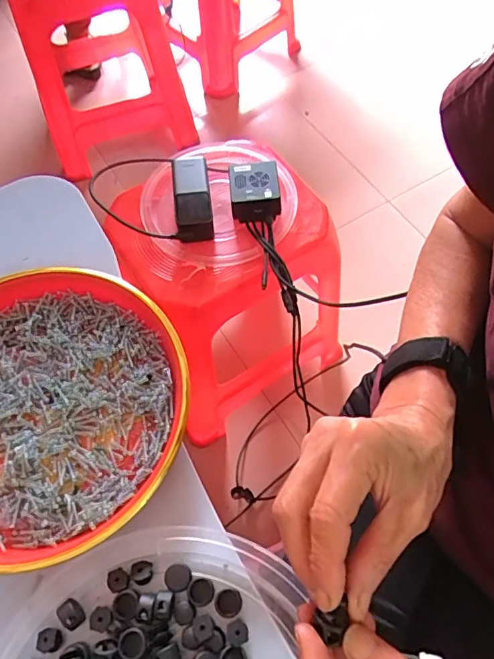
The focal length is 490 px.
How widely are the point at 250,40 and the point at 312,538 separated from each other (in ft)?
5.504

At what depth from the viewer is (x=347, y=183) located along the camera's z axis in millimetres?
1688

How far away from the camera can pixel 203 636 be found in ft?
0.980

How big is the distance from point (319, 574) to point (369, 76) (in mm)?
2018

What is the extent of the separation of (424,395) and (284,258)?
18.16 inches

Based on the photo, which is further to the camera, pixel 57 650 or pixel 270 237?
pixel 270 237

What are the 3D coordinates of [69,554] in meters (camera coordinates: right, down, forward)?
(-0.113, 0.144, 0.311)

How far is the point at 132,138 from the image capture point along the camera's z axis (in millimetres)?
1434

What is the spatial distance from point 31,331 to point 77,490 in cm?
13.3

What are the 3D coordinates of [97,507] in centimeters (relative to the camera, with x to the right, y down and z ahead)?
(-10.1, 12.1, 33.0)

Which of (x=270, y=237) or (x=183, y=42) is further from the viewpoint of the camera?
(x=183, y=42)

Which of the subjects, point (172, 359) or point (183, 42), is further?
point (183, 42)

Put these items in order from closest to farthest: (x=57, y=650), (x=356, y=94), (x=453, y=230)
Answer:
(x=57, y=650) → (x=453, y=230) → (x=356, y=94)

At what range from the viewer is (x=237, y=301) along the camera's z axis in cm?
73.7

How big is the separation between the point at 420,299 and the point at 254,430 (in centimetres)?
74.8

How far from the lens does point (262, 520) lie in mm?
957

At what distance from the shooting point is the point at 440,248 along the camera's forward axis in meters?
0.372

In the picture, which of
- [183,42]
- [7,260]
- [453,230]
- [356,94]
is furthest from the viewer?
[356,94]

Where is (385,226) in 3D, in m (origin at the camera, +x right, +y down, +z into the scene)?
(0.376, -0.282, 1.324)

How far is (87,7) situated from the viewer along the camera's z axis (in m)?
1.131

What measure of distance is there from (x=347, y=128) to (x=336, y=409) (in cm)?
110.9

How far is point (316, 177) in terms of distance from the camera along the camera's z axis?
5.328 ft

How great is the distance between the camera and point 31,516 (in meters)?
0.334
